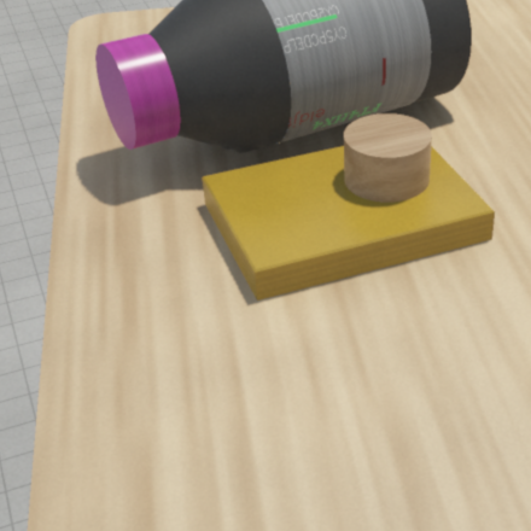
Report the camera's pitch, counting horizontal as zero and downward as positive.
37 deg.

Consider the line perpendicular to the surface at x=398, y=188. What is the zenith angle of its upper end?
90 deg.

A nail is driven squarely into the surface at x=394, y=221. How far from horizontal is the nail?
90 deg.

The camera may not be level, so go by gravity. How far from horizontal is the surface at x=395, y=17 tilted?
57 deg.

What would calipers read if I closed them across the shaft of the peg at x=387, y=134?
0.9 inches.

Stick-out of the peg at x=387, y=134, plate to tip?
0.5 inches.

